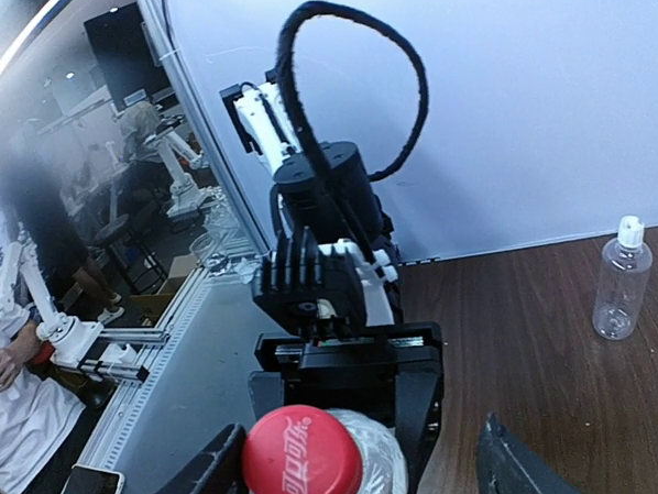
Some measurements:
Tell me whether the red cap @ (302, 458) has to head closer to the camera or farther from the camera to reach the bottle @ (627, 256).
farther
Which direction, right or left, takes the gripper farther from the white cap @ (632, 229)?
left
To line the gripper up with the bottle @ (627, 256) along the image's horizontal axis, should it move left or right?
right
With the red cap @ (302, 458) as the fixed target, is the bottle @ (627, 256) moved down or up in the image?
down
Which horizontal direction does the bottle @ (627, 256) take toward the red cap @ (302, 458) in this image, right or left?
left
